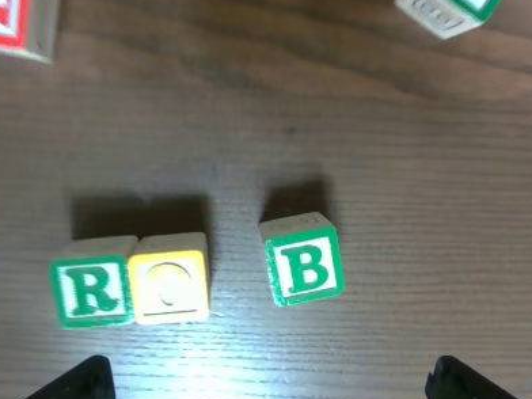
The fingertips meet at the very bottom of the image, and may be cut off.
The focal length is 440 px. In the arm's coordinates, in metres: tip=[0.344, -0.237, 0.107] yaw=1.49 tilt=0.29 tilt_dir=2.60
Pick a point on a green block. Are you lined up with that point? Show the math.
Green block: at (299, 238)
Spot straight below the gripper: (233, 250)
Error right in the image: about 0.024 m
Error up in the image: about 0.012 m
Image right, in the arm's axes = (cos(yaw), sin(yaw)) = (cos(1.49), sin(1.49)) = (0.081, 0.997)
Image up, in the arm's axes = (-sin(yaw), cos(yaw)) = (-0.997, 0.081)
Move = error right * image right + error up * image up = 0.024 * (0.081, 0.997) + 0.012 * (-0.997, 0.081) = (-0.010, 0.025) m
Target = tip + move = (0.344, -0.237) + (-0.010, 0.025) = (0.334, -0.212) m
Length of the move = sqrt((-0.010)^2 + 0.025^2) = 0.027 m
Lined up (within 0.02 m)? 0.027 >= 0.02, so no
